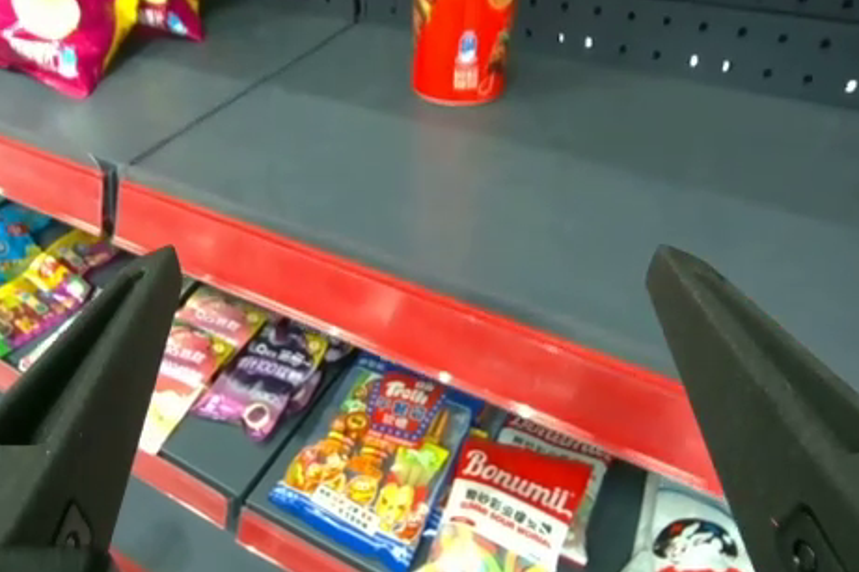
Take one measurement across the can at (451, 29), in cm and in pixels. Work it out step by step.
True size ≈ 6.1 cm
Edge pixels: (414, 29), (509, 29)
Size in pixels = 509 - 414 = 95 px
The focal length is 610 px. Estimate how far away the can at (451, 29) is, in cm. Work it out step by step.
Distance = focal length * true size / size in pixels = 610 * 6.1 / 95 = 39.2 cm
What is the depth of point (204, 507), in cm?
69.9
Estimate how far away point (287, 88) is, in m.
0.450
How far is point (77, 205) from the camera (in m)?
0.382
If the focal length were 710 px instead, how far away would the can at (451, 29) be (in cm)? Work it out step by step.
Distance = focal length * true size / size in pixels = 710 * 6.1 / 95 = 45.6 cm
